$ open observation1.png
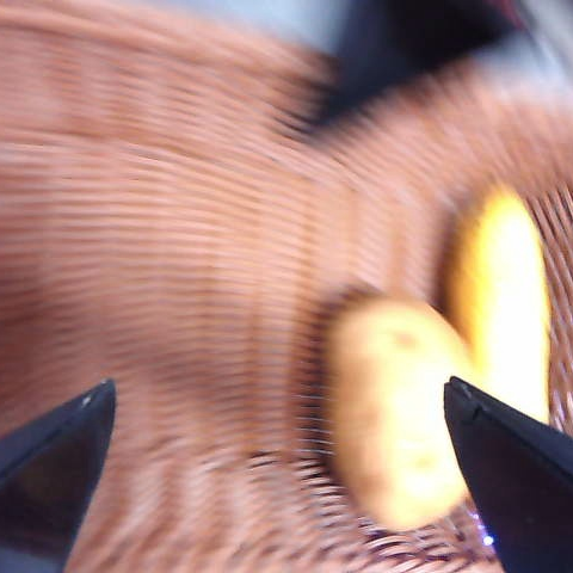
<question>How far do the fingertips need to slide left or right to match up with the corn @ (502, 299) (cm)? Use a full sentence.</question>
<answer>The TCP must translate sideways to align with the corn @ (502, 299), by 9.3 cm right.</answer>
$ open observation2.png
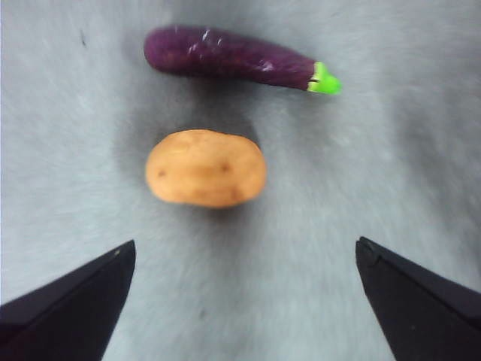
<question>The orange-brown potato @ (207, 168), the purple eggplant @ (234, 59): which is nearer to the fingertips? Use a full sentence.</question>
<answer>Relative to the fingertips, the closer of the orange-brown potato @ (207, 168) and the purple eggplant @ (234, 59) is the orange-brown potato.</answer>
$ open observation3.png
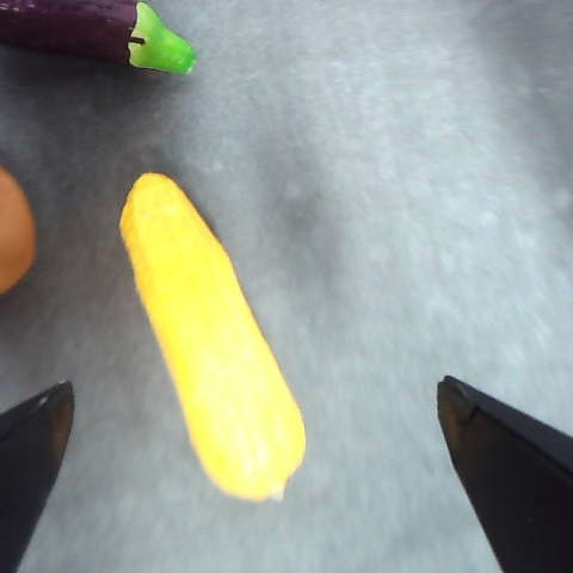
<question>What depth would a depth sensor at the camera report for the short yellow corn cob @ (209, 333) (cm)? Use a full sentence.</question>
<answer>The estimated depth of the short yellow corn cob @ (209, 333) from the camera is 20.9 cm.</answer>
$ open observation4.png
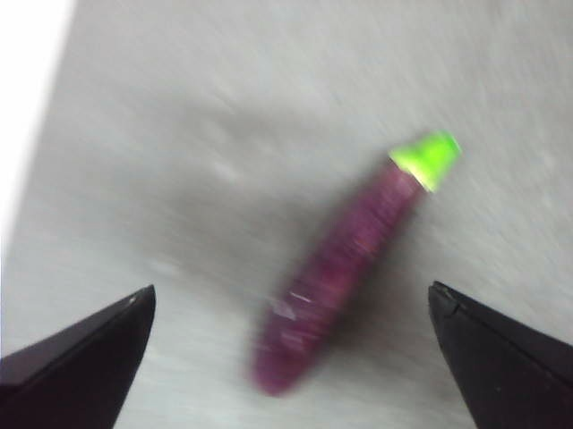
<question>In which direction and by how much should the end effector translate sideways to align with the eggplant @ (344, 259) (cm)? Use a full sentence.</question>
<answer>I need to move sideways to line up with the eggplant @ (344, 259), and the move is 2.9 cm right.</answer>
